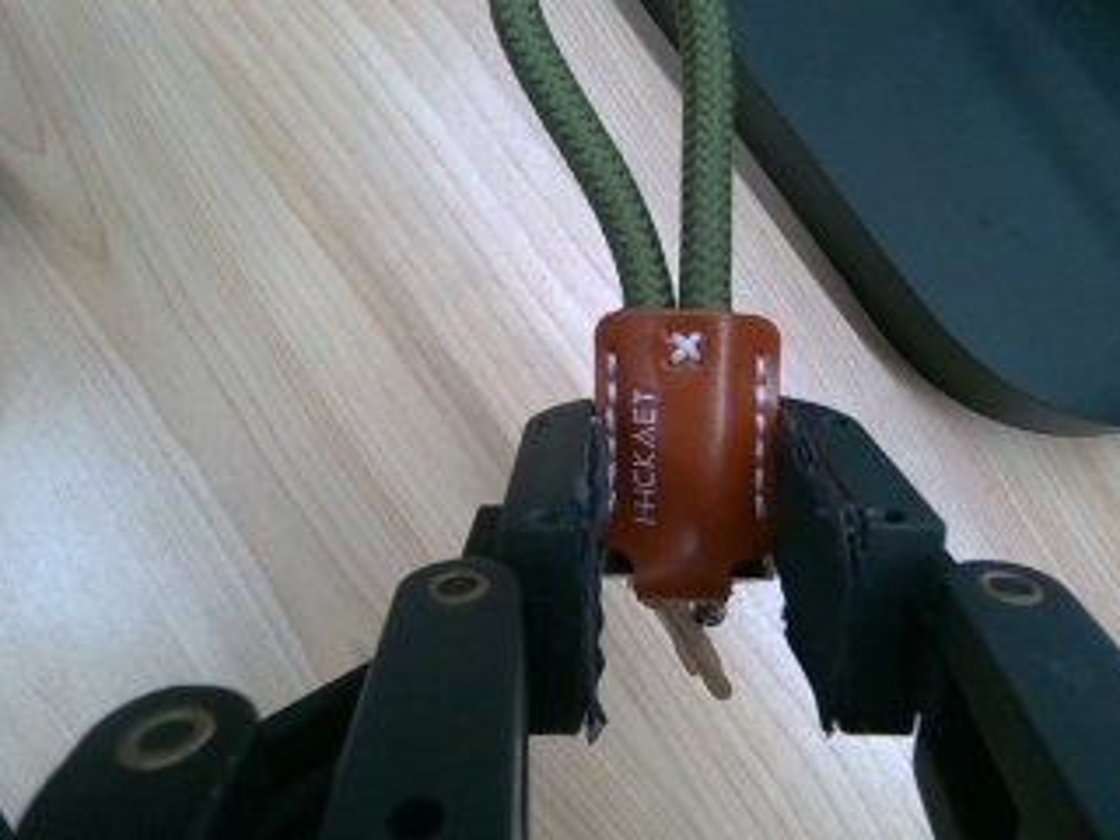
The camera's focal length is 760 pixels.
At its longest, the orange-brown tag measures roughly 3.6 cm.
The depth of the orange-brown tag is 9.3 cm.
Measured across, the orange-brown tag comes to 2.1 cm.
